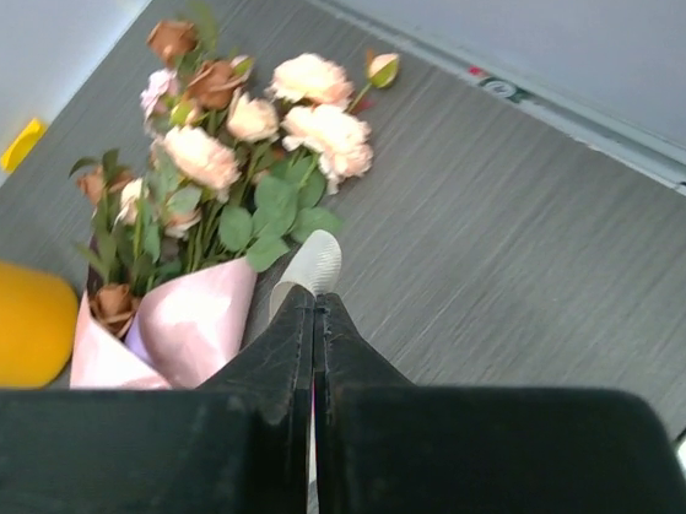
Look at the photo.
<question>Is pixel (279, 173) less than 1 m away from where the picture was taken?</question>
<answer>yes</answer>
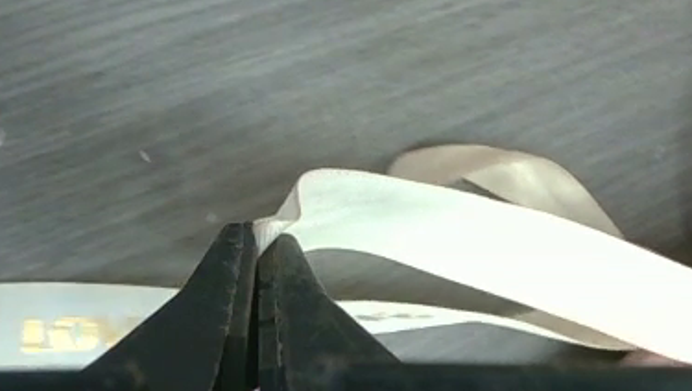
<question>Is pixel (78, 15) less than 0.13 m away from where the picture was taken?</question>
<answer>no</answer>
